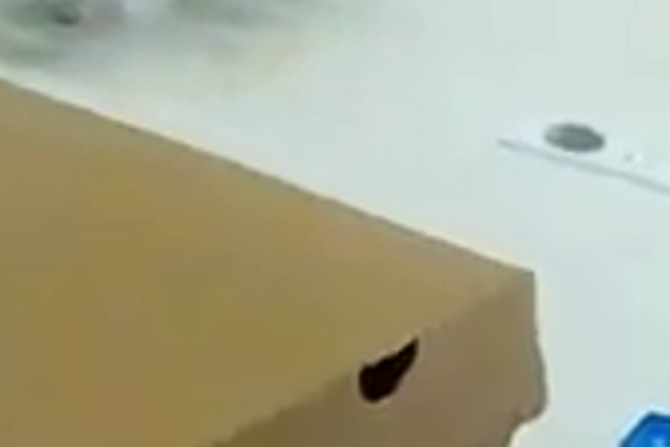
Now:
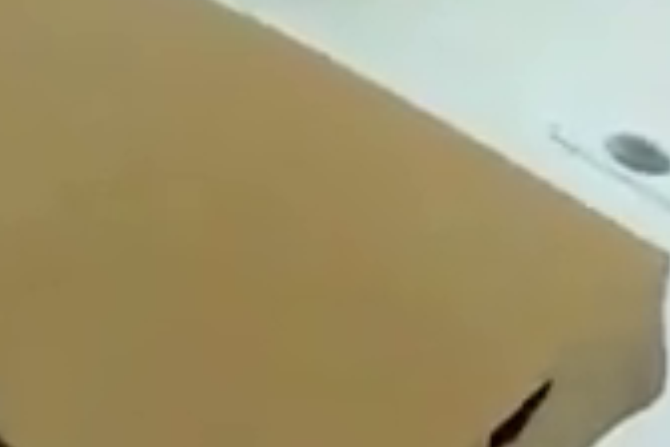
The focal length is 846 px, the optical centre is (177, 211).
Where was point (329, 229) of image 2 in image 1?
[359, 218]
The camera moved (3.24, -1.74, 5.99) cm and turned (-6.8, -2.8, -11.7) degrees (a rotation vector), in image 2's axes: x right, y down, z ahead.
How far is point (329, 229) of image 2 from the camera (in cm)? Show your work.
In image 1: (359, 218)
Lens distortion: small
With the camera's turn undone = (359, 218) rotated by (6.8, 2.8, 11.7) degrees = (408, 159)
Parallax in x = 408 − 329 = 79 px
Pixels from centre = 408 − 177 = 231 px
Depth = (focal length × move right − pixels from centre × move ahead) ÷ parallax = (846 × 3.24 − 231 × 5.99) ÷ 79 = (2741.04 − 1383.69) ÷ 79 = 1357.35 ÷ 79 = 17.2 cm
